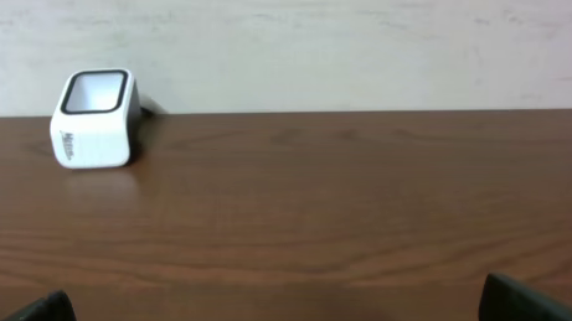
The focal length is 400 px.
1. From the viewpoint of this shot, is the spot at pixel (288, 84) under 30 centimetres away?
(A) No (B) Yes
(A)
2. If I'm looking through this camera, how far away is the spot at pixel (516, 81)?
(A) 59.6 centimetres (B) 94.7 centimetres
(A)
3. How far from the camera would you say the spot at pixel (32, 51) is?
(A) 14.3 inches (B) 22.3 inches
(B)
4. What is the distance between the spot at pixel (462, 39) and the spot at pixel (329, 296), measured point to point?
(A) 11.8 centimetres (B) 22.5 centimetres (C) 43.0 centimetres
(C)
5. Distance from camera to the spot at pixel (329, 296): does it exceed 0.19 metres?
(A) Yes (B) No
(A)
